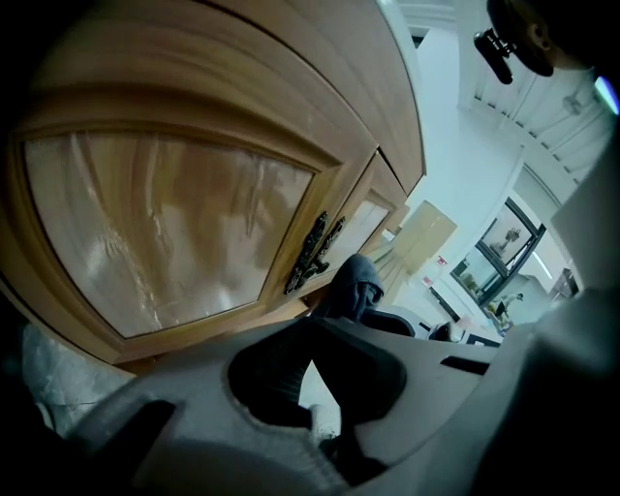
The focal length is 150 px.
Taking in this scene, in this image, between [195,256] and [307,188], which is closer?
[195,256]

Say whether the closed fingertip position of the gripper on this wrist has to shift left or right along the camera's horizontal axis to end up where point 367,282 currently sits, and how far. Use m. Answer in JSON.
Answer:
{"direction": "right", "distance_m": 0.055}

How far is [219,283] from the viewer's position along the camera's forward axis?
122mm

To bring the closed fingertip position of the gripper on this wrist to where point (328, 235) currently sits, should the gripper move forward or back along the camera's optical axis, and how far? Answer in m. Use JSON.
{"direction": "forward", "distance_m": 0.071}

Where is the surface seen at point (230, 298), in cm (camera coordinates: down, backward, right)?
(6.1, -14.9, -9.2)

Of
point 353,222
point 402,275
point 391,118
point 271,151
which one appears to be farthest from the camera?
point 402,275

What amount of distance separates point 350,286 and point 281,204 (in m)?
0.11

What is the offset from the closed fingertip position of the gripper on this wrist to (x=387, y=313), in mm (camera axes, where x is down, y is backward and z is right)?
(31, -50, 85)

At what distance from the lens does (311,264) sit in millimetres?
204

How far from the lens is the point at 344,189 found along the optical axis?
133mm

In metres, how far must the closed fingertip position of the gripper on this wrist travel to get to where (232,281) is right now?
0.09

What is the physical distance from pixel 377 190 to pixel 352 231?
0.08 m

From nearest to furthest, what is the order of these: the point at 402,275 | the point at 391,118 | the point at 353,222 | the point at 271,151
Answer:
the point at 271,151 < the point at 391,118 < the point at 353,222 < the point at 402,275

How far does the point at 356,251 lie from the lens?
0.38 metres

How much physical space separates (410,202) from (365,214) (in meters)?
2.31

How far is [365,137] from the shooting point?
3.93 inches

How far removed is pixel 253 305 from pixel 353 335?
16.0cm

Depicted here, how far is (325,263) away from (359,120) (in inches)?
6.80

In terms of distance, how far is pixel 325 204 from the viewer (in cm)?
13.2

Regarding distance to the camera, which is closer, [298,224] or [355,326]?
[355,326]

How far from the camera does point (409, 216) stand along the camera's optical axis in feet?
6.49

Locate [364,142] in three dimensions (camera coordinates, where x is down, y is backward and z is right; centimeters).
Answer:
(-8.6, -10.4, 4.5)

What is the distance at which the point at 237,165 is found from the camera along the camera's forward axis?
0.226 feet

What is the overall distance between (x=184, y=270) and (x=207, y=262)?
0.02 metres

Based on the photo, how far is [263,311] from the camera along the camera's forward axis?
0.731 feet

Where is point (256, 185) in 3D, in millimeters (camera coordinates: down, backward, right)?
(-37, -85, -34)

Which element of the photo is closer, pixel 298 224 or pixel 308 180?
pixel 308 180
